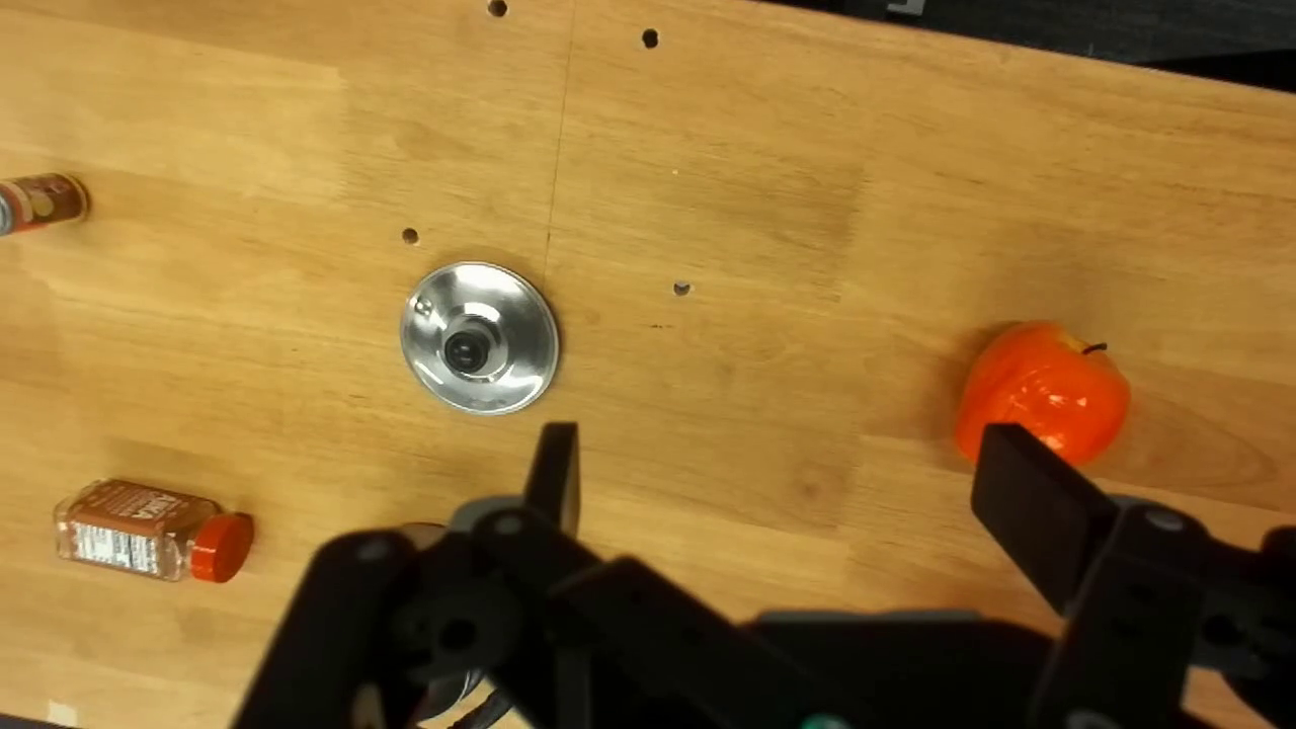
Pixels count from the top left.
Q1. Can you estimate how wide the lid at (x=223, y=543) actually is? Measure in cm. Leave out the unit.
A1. 3.7

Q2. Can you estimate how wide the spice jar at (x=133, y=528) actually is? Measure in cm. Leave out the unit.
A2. 5.5

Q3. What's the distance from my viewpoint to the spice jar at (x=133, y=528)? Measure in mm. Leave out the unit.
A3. 467

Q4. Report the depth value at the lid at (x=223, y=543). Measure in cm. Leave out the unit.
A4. 48.1

